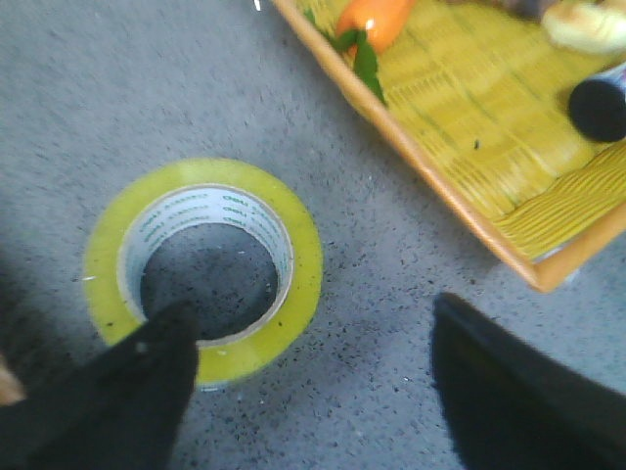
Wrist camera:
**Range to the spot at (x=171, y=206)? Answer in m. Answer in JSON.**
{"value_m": 0.248}

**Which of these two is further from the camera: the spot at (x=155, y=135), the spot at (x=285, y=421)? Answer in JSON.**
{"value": "spot at (x=155, y=135)"}

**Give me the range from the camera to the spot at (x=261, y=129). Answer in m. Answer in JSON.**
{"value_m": 0.314}

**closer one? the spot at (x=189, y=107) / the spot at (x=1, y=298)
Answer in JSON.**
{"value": "spot at (x=1, y=298)"}

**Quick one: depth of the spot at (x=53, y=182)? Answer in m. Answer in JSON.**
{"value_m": 0.279}

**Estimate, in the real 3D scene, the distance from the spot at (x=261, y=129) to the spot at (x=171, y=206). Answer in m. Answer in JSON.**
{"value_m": 0.092}

